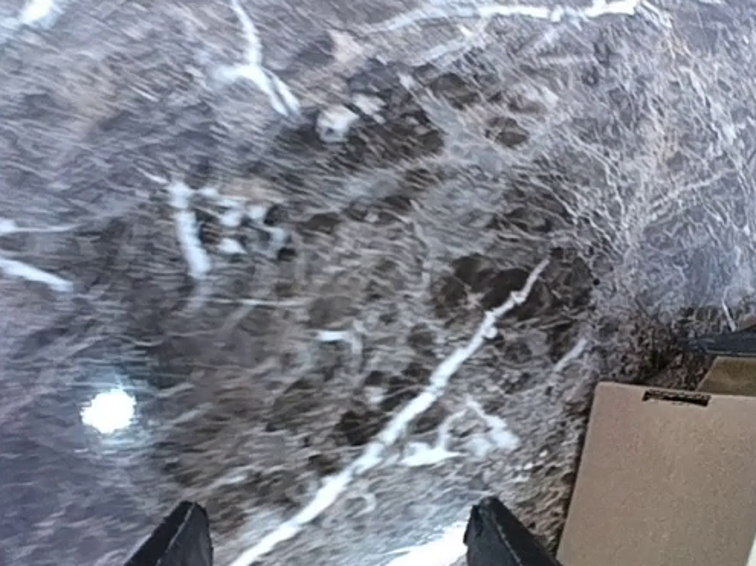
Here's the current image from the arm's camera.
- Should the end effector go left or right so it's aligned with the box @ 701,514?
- right
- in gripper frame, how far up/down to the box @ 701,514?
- down by 0.025 m
